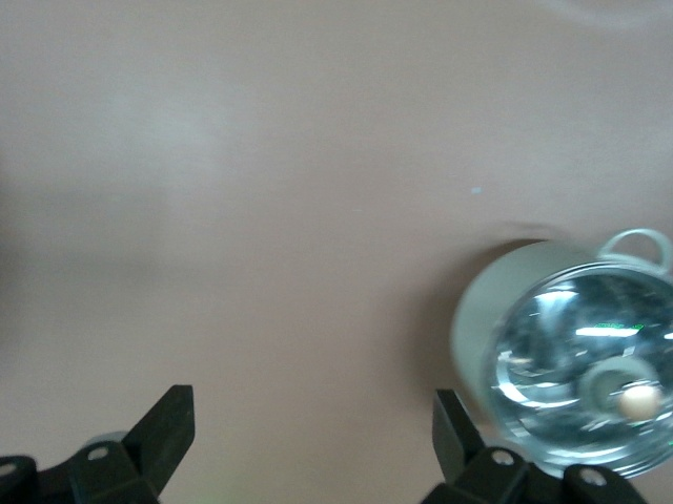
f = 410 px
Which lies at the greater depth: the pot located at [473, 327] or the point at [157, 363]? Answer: It's the point at [157, 363].
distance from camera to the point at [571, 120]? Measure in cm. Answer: Around 51.2 cm.
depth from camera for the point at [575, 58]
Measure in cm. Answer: The point at [575, 58] sits about 49.8 cm away.
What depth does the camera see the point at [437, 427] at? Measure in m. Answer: 0.146 m, roughly.
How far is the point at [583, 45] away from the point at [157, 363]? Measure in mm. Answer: I get 698 mm.
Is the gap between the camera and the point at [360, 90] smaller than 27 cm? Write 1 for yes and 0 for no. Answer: 0
